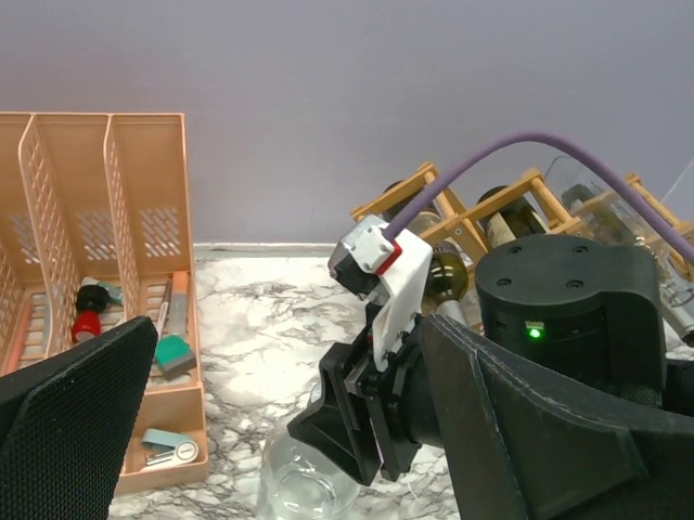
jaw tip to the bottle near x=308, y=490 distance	17 inches.
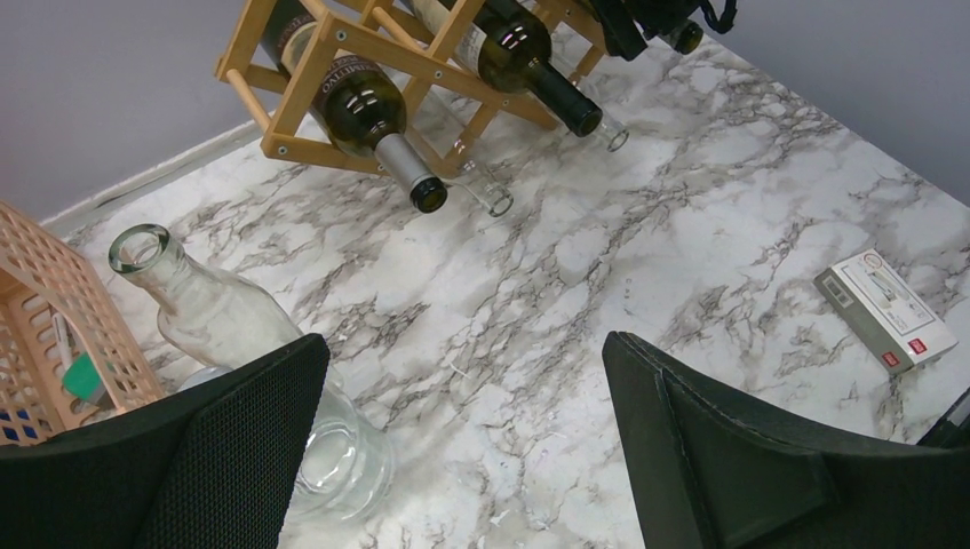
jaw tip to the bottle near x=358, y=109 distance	12 inches.
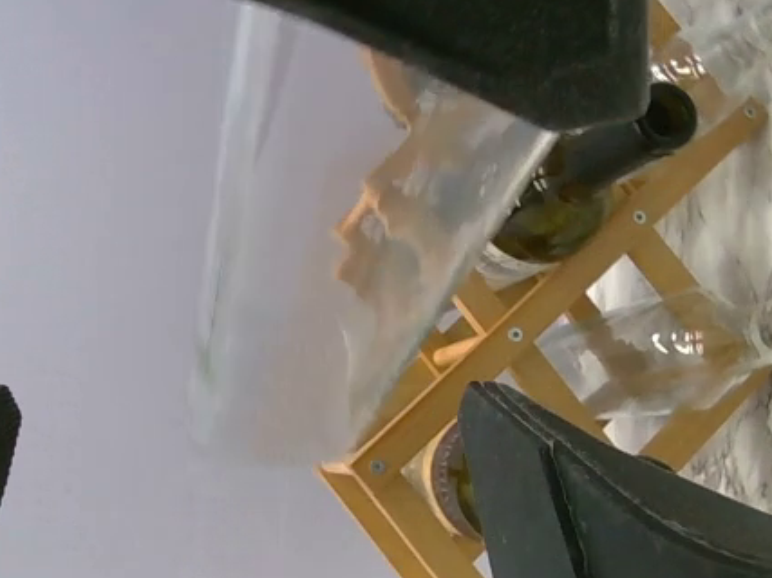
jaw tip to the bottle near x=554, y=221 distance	12 inches.
